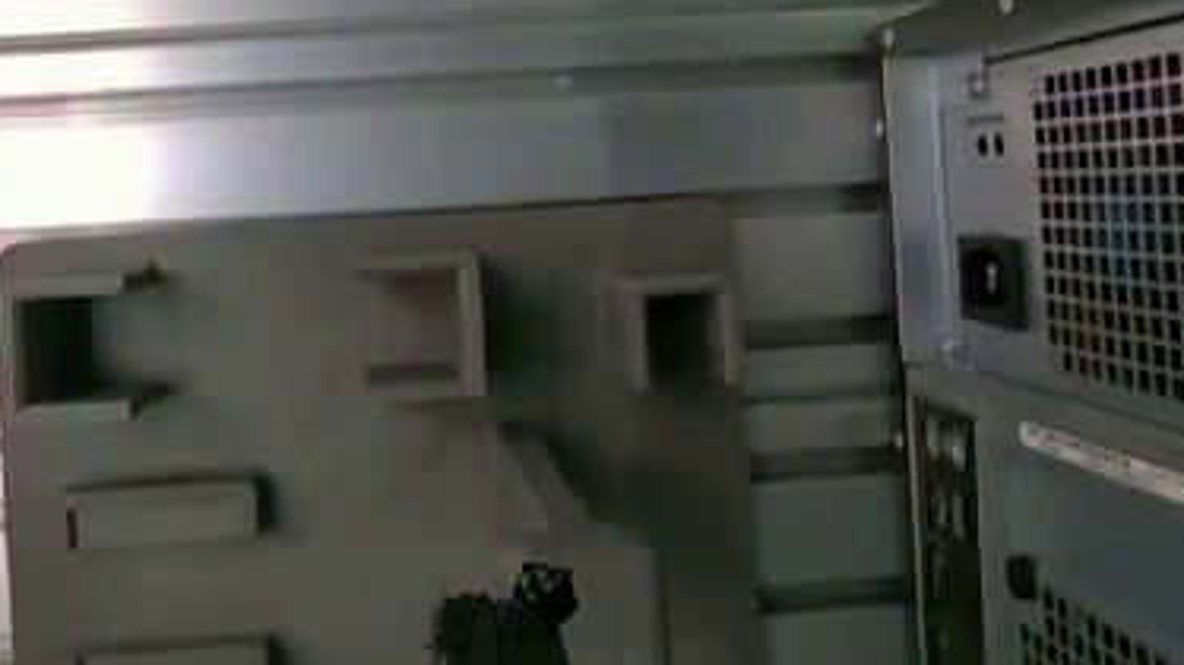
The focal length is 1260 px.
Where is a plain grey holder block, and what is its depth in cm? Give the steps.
Pixel: (235, 555)
Endpoints: (8, 519), (748, 480)
Size in the image = √((748 − 8)² + (519 − 480)²) = 741 px
Actual size ≈ 21.6 cm
Depth = focal length × actual size / size in the image = 1260 × 21.6 / 741 = 36.7 cm
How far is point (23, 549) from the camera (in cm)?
36.2
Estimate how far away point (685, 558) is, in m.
0.367
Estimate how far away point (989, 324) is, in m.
0.342
